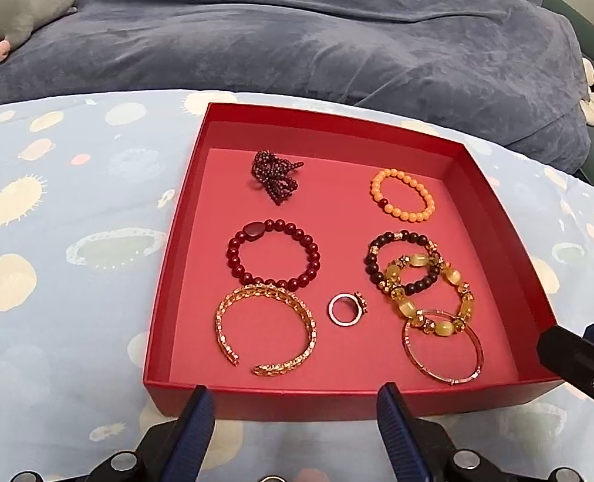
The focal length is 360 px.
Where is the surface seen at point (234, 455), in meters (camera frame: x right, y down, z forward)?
(-0.032, 0.106, 0.155)

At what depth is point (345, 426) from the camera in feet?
0.58

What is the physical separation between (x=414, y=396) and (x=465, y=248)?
18.3 centimetres

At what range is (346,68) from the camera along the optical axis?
78.0cm

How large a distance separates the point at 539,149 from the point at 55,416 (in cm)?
124.4

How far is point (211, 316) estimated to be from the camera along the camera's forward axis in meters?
0.21

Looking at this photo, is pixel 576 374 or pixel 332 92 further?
pixel 332 92

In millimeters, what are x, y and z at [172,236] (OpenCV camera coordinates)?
(-64, -4, 180)

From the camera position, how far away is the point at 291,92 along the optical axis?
0.79m

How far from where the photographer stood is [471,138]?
1.525ft

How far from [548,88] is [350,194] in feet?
3.79

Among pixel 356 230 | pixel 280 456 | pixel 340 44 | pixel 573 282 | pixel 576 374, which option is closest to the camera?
pixel 576 374

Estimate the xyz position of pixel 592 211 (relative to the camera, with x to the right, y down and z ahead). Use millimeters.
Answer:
(475, -69, 441)

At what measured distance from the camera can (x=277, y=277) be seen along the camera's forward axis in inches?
9.28

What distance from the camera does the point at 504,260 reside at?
25.3 centimetres

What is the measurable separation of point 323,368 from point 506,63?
1.23 meters

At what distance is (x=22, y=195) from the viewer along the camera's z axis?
248 mm

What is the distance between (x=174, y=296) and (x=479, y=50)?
122.1cm

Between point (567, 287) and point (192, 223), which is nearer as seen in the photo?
point (192, 223)

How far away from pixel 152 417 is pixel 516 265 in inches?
10.46

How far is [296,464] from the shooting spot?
6.20 inches

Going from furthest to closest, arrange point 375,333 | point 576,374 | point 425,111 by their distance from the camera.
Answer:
1. point 425,111
2. point 375,333
3. point 576,374
